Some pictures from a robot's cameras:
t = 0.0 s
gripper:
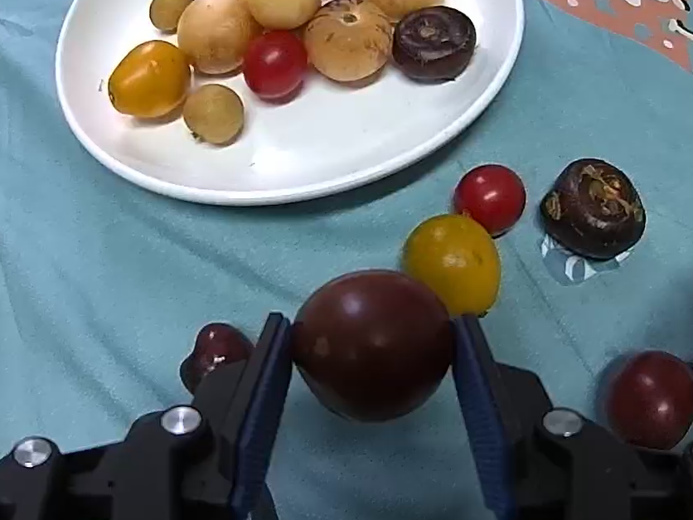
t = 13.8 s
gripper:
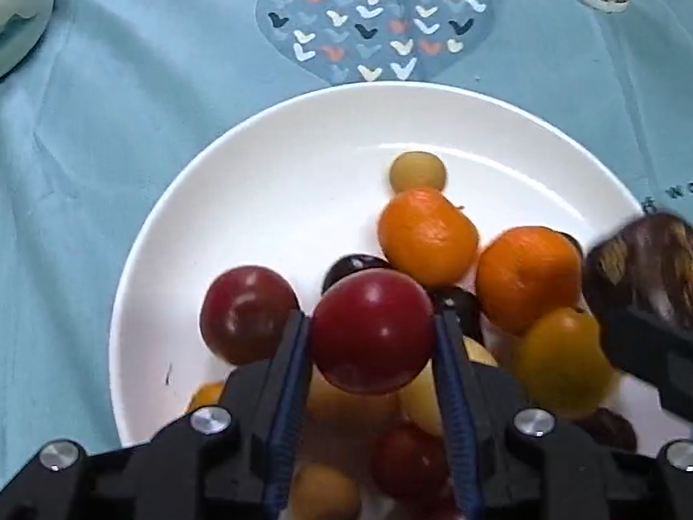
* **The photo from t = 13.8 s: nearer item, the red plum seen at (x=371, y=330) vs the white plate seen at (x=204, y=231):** red plum
